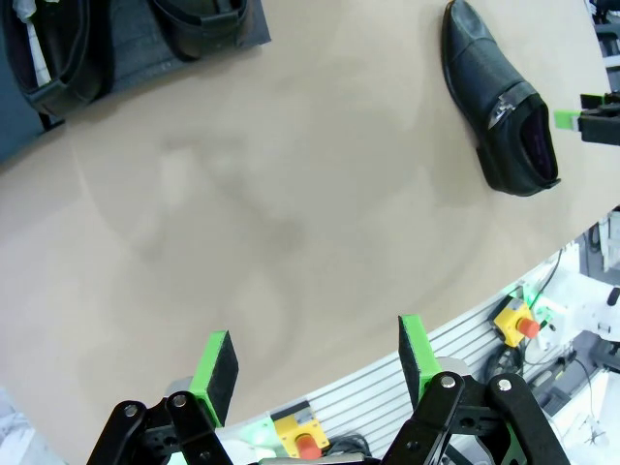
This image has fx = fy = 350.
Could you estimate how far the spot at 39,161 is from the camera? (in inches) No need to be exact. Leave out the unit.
11
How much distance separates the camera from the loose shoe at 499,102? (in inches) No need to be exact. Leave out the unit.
14
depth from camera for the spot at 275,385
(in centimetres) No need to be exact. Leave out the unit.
41
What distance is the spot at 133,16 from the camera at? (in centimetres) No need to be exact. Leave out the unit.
23
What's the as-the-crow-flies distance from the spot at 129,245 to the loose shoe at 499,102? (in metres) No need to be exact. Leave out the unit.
0.44
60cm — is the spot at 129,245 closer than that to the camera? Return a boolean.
true
